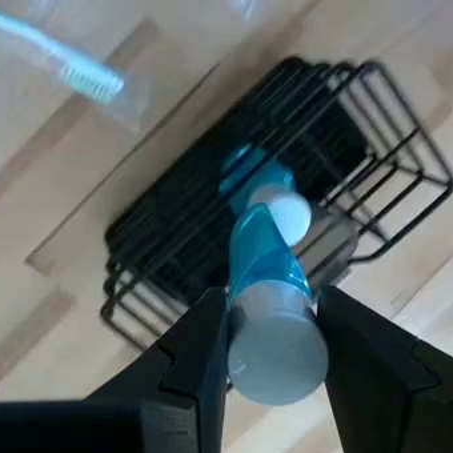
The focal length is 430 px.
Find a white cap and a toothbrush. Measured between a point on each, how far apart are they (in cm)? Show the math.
White cap: pixel (277, 347), depth ≈ 8.8 cm
Toothbrush: pixel (85, 75), depth ≈ 22.9 cm
Gap across the image ≈ 14.0 cm
Depth gap = 22.9 − 8.8 = 14.1 cm
Total distance = √(gap across the image² + depth gap²) = √(14.0² + 14.1²) = 19.9 cm
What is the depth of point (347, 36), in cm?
25.2
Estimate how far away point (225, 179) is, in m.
0.244
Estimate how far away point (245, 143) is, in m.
0.245
